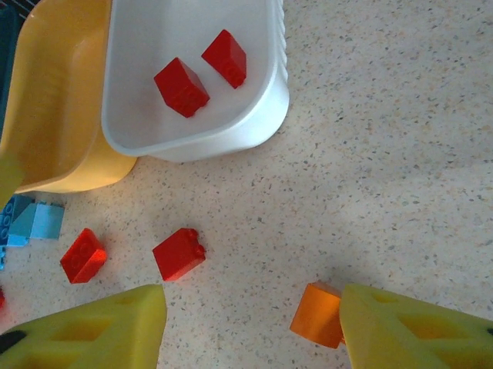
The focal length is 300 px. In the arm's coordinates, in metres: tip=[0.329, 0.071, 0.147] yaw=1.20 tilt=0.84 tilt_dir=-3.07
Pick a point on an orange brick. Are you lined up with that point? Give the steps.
Orange brick: pixel (316, 314)
Spot straight below the gripper: (328, 285)
Gap right in the image ≈ -0.007 m
Gap up in the image ≈ -0.017 m
Image right, in the arm's axes = (cos(yaw), sin(yaw)) = (cos(1.20), sin(1.20)) = (0.362, 0.932)
Image up, in the arm's axes = (-sin(yaw), cos(yaw)) = (-0.932, 0.362)
Move = gap right × image right + gap up × image up = -0.007 × (0.362, 0.932) + (-0.017) × (-0.932, 0.362) = (0.013, -0.013) m
Target = tip + move = (0.329, 0.071) + (0.013, -0.013) = (0.342, 0.058) m
Distance to move = √(0.013² + (-0.013)²) = 0.018 m
Lined up (within 0.02 m)? 0.018 < 0.02, so yes
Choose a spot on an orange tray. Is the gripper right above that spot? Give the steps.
Orange tray: pixel (53, 115)
Spot straight below the gripper: (328, 285)
Gap right in the image ≈ -0.331 m
Gap up in the image ≈ 0.203 m
Image right, in the arm's axes = (cos(yaw), sin(yaw)) = (cos(1.20), sin(1.20)) = (0.362, 0.932)
Image up, in the arm's axes = (-sin(yaw), cos(yaw)) = (-0.932, 0.362)
Move = gap right × image right + gap up × image up = -0.331 × (0.362, 0.932) + 0.203 × (-0.932, 0.362) = (-0.309, -0.235) m
Target = tip + move = (0.329, 0.071) + (-0.309, -0.235) = (0.020, -0.164) m
Distance to move = √((-0.309)² + (-0.235)²) = 0.388 m
Lined up (within 0.02 m)? 0.388 ≥ 0.02, so no
